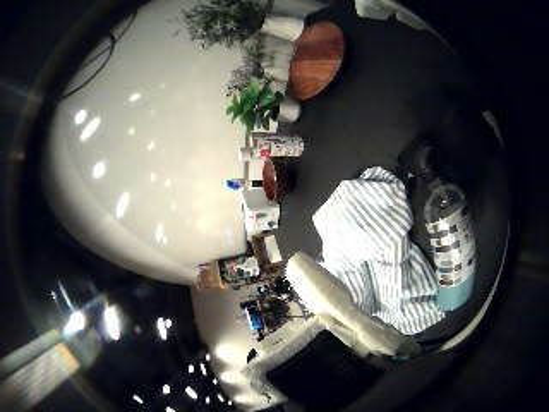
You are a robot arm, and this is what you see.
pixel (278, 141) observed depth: 38.5 cm
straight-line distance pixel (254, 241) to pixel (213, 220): 58.9 cm
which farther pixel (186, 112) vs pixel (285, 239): pixel (285, 239)
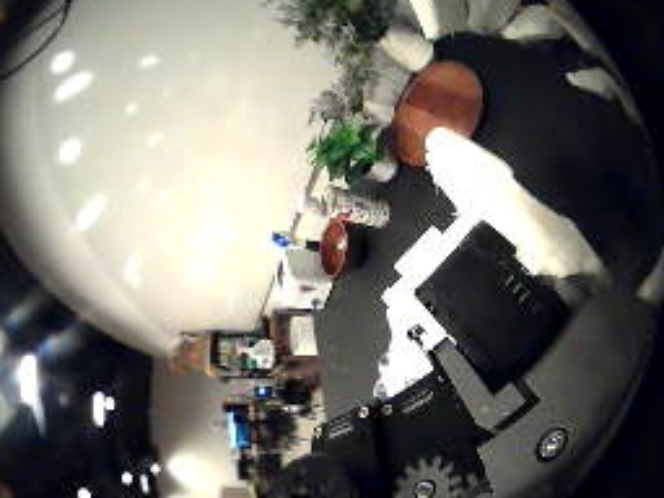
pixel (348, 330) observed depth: 63.8 cm
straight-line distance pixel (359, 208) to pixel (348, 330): 40.6 cm
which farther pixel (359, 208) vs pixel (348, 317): pixel (348, 317)
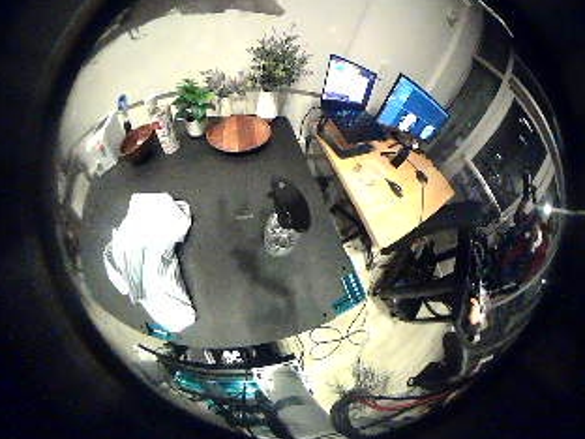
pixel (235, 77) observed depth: 41.0 cm
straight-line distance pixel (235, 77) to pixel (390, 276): 169.7 cm
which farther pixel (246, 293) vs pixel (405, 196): pixel (405, 196)
